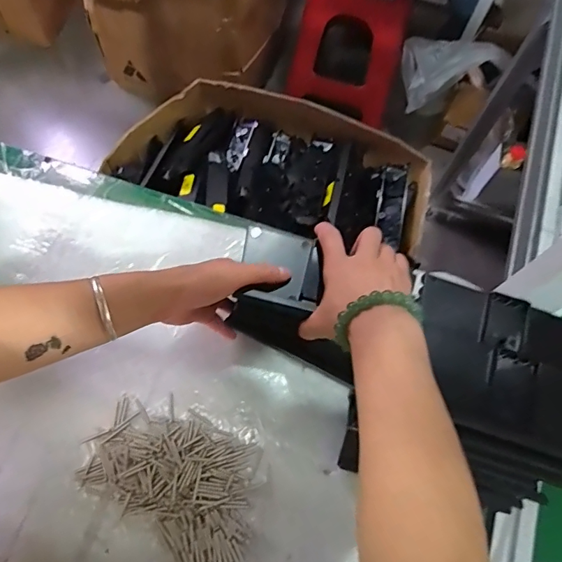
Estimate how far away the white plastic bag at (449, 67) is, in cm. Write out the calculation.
Endpoints: (401, 61), (510, 61)
True size: about 33.9 cm
Apparent size = 510 - 401 = 109 px
Focal length: about 440 px
Distance = focal length * true size / apparent size = 440 * 33.9 / 109 = 136.8 cm
